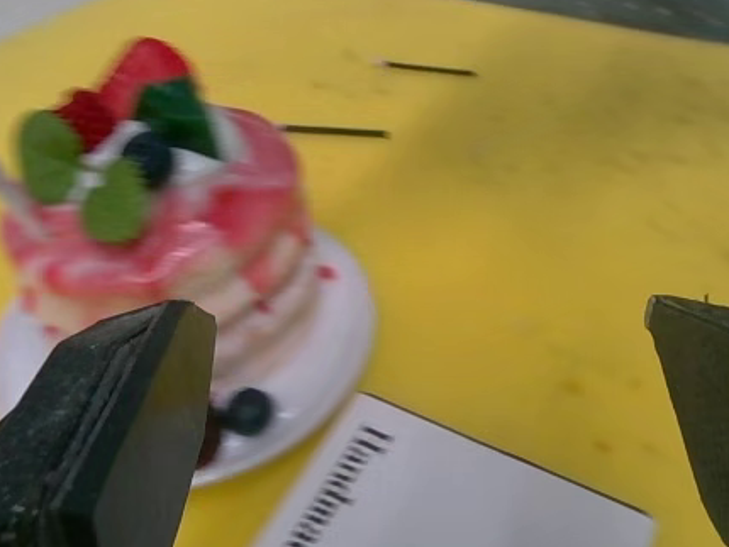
Operator: Tell me the depth offset from the point at (33,292) to the point at (546,82).
Robot: 19.2 cm
Operator: Tell me the depth offset from the point at (17,414) to the point at (563,354).
Robot: 15.6 cm
Operator: Tell me the depth offset from the point at (304,453) to the point at (326,109).
Robot: 15.8 cm
Operator: Estimate how far from the lens the point at (578,146) is.
Robot: 31.5 cm
Operator: What's the distance between the point at (546,82) and the point at (17,414)?
Robot: 34.7 cm
Operator: Distance of the point at (578,146) relative to the point at (326,109)?
Robot: 12.8 cm
